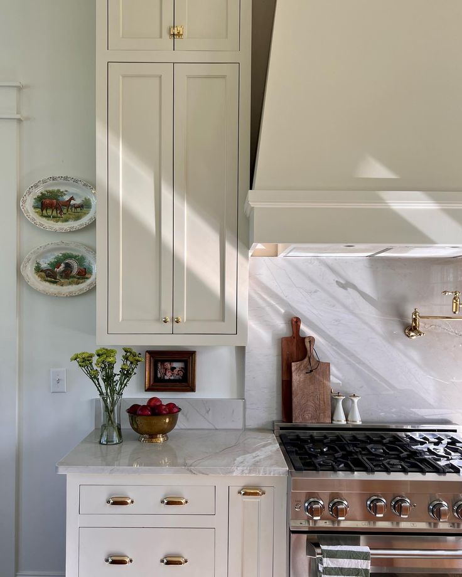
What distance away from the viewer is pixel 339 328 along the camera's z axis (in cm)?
233

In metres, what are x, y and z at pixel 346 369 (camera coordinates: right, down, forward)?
(0.54, 0.38, 2.33)

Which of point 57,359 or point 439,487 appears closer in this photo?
point 439,487

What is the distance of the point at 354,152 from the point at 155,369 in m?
1.30

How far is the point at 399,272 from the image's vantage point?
91.8 inches

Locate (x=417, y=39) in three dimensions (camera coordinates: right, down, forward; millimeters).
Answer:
(670, -898, 1791)

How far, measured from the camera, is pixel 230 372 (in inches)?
92.7

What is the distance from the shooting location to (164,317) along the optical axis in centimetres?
204

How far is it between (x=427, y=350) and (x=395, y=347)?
6.0 inches

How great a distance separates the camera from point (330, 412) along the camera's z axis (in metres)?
2.27

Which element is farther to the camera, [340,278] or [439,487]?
[340,278]

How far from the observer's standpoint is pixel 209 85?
2.03 m

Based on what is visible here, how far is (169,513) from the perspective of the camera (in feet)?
5.89

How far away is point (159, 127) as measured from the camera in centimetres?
204

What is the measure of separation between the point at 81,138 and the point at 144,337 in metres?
1.02

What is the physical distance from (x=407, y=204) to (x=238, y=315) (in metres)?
0.78

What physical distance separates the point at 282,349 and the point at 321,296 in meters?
0.31

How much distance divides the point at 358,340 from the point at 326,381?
246 millimetres

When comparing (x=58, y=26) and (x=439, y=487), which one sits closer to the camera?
(x=439, y=487)

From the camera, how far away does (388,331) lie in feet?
7.66

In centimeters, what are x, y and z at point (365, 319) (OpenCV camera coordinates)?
(63, 15, 233)
